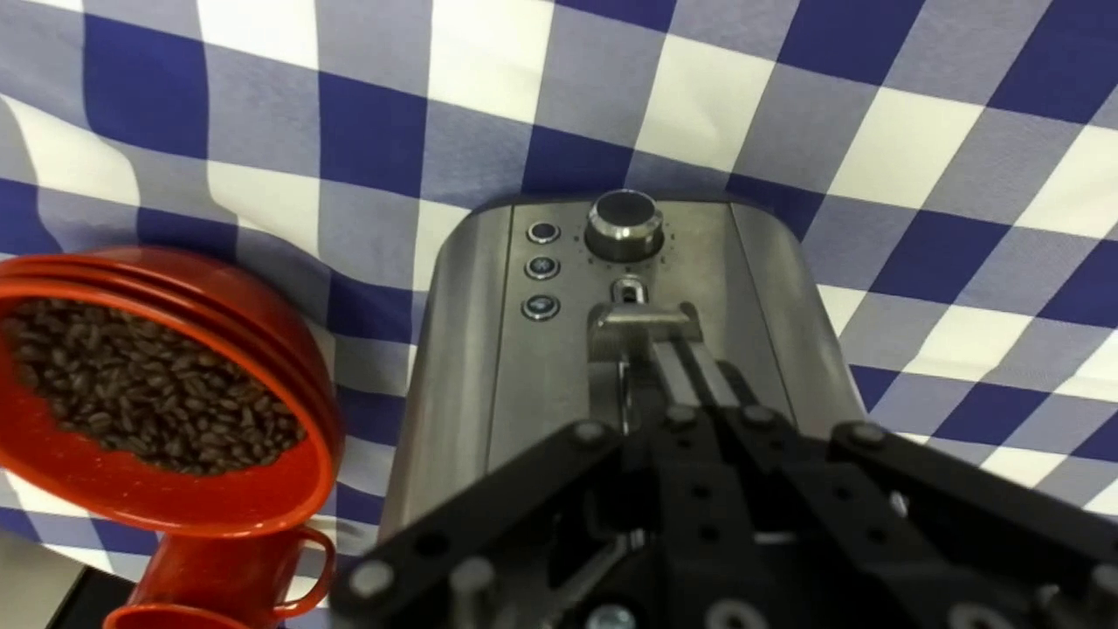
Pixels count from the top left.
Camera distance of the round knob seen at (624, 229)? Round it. 8 inches
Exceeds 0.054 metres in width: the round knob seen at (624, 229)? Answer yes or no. no
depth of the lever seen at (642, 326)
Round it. 7 inches
